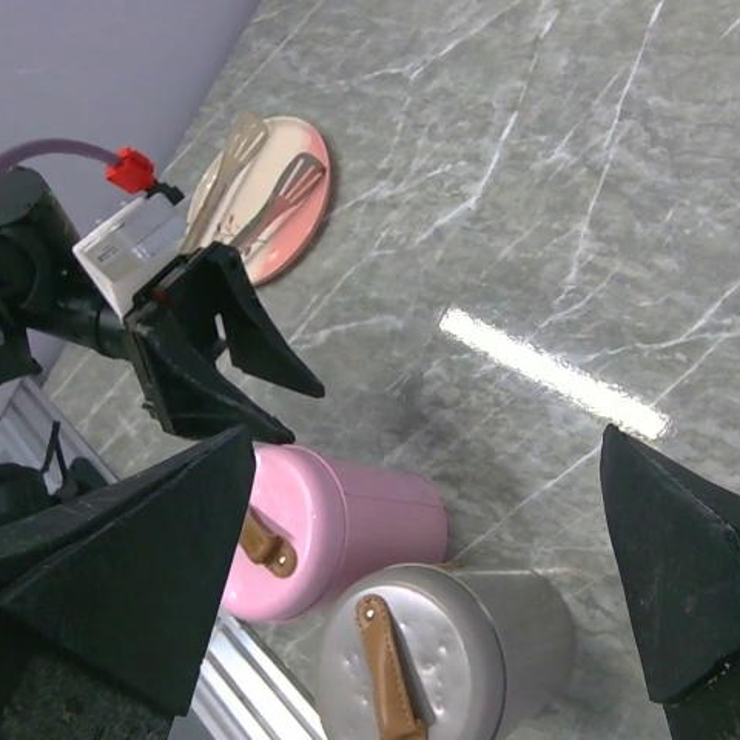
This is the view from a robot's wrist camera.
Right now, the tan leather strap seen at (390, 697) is 0.200m from the gripper tips.
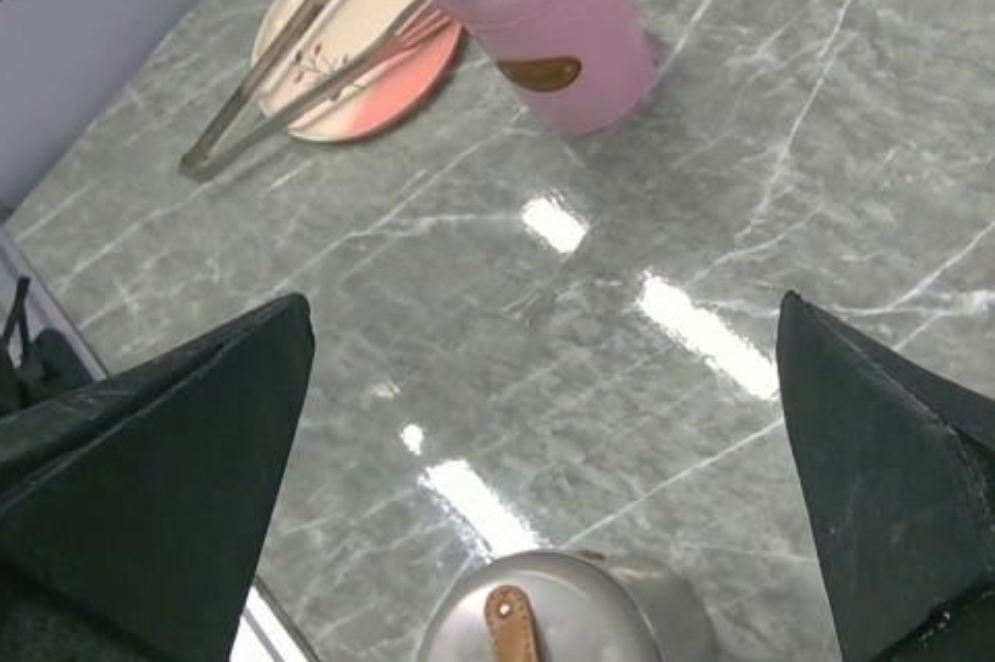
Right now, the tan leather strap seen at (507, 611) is 0.239m from the gripper tips.
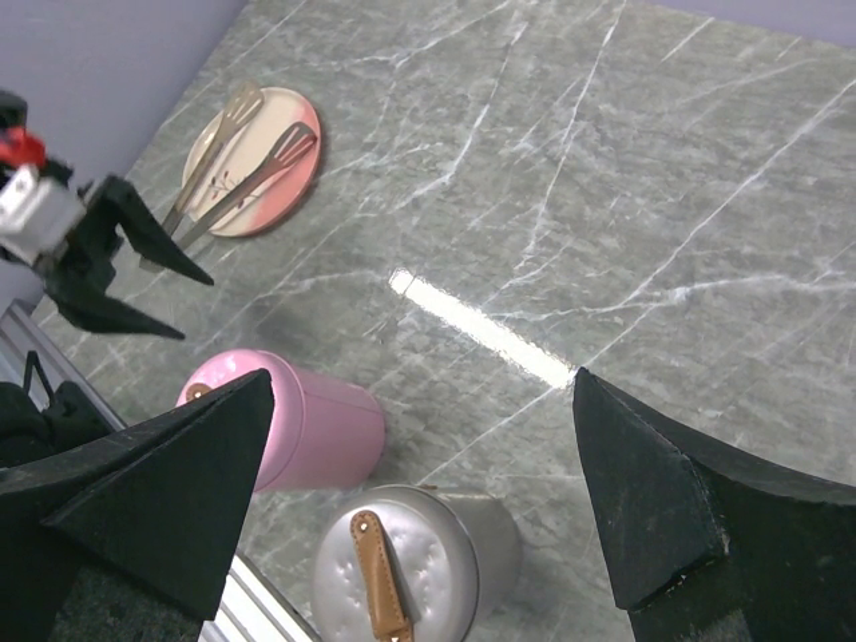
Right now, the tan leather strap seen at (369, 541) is 0.203m from the gripper tips.
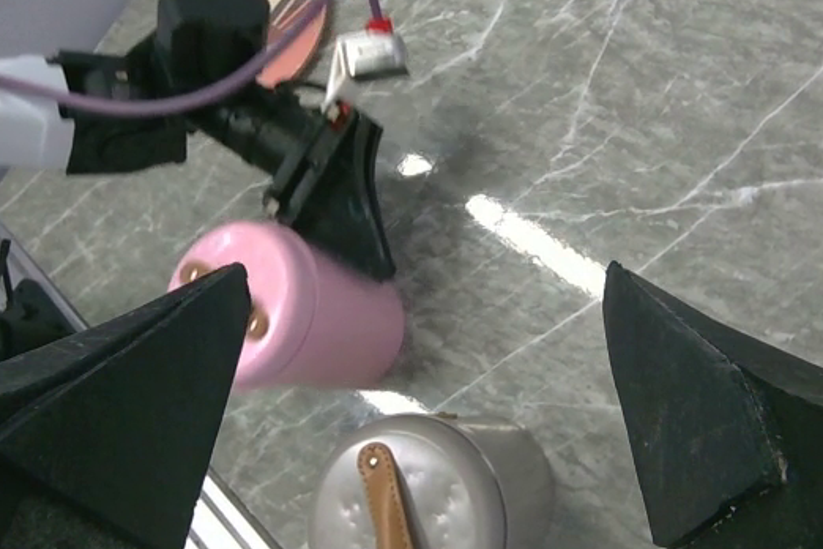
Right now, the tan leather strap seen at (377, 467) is 0.211m from the gripper tips.
